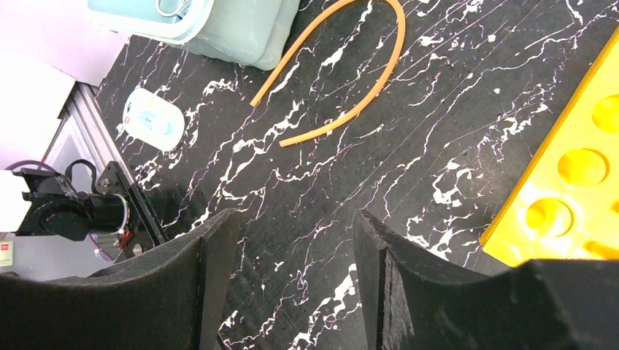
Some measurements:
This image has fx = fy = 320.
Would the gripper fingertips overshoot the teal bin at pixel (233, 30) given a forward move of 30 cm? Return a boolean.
true
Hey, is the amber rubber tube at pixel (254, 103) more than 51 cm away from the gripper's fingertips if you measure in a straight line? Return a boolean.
false
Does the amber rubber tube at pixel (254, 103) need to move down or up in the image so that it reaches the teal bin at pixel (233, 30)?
up
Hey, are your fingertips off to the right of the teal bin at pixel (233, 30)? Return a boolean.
true
